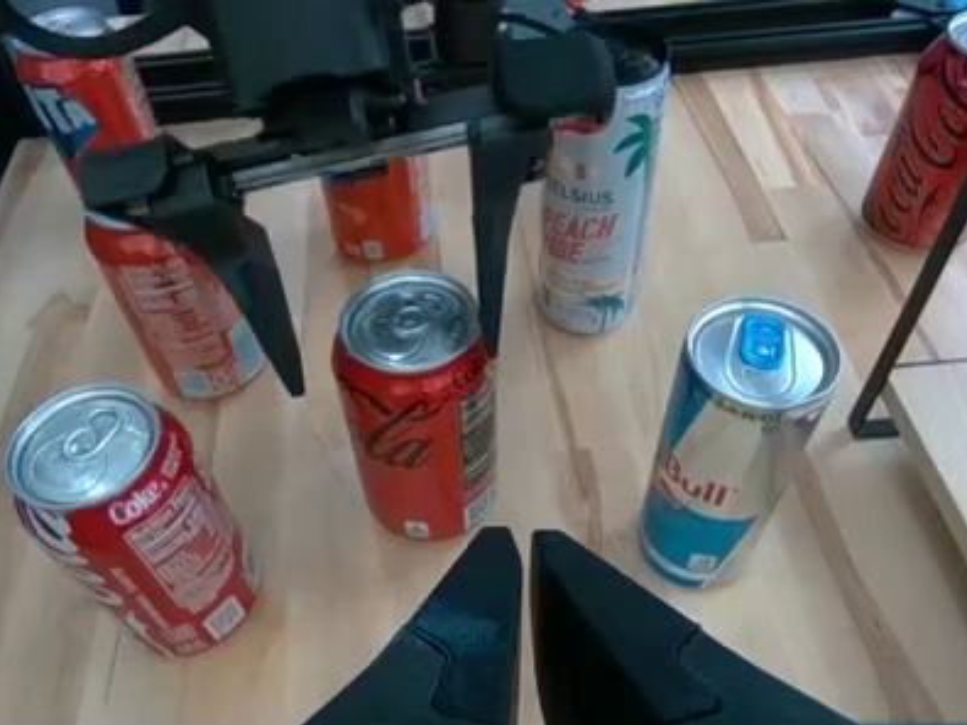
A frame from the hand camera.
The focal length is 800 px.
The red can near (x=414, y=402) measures six centimetres across.
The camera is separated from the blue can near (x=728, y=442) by twenty-seven centimetres.
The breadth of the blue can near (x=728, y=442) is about five centimetres.
